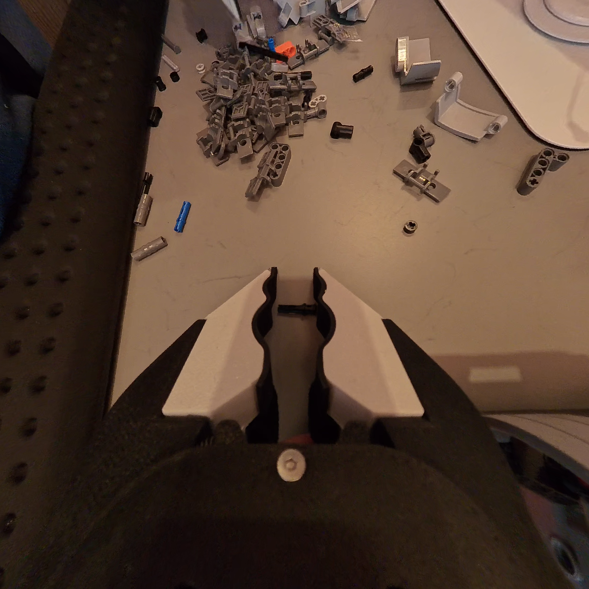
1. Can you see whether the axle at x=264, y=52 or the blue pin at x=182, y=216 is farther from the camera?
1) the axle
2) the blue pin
1)
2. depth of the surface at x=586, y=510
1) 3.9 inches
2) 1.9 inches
2)
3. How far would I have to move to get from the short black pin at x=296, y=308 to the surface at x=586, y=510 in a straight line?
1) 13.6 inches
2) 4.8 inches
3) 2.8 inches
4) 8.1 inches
2)
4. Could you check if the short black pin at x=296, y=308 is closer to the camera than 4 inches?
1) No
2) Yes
1)
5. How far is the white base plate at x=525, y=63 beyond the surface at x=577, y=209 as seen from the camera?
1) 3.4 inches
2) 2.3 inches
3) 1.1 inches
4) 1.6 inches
3)
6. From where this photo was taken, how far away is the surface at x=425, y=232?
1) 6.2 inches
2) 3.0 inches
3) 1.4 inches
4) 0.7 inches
1)
